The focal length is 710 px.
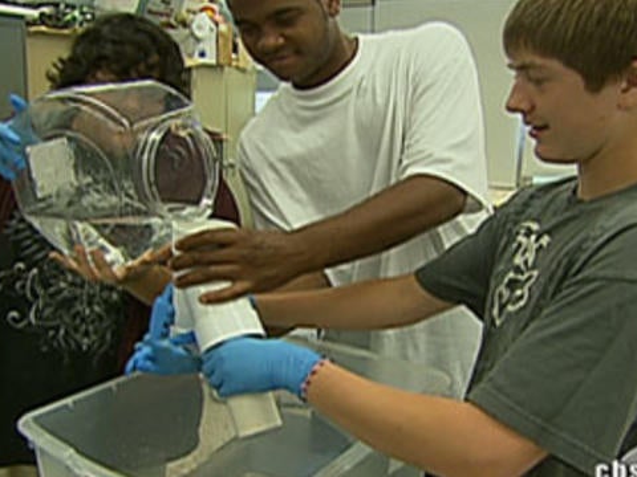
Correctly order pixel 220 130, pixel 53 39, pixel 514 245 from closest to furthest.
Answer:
pixel 514 245 → pixel 53 39 → pixel 220 130

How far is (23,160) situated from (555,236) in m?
0.72

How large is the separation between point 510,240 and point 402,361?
0.36 m

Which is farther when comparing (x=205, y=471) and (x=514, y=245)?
(x=205, y=471)

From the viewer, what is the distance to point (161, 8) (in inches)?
154

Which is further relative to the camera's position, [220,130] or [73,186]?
[220,130]

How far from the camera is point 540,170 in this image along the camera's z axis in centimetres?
421

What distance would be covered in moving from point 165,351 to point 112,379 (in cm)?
29

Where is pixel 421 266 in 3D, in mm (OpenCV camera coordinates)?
(159, 44, 1103)

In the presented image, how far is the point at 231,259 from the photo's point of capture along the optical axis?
85cm

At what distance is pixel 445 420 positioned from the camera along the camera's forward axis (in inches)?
27.5

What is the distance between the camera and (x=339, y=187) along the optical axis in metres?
1.28

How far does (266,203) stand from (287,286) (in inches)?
9.2

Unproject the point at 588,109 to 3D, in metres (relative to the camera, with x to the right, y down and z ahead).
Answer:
(0.29, -0.14, 0.76)

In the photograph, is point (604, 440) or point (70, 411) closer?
point (604, 440)

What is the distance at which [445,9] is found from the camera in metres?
4.36

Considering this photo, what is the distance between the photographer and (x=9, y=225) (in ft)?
3.91

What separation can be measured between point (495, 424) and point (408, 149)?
0.58 meters

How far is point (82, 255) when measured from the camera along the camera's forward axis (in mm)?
1019

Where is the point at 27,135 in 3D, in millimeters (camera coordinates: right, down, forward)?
(-419, -148, 1014)

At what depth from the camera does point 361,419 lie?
73 centimetres

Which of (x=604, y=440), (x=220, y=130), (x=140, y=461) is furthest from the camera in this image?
(x=220, y=130)

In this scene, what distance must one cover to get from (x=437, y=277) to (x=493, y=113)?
3.49 metres
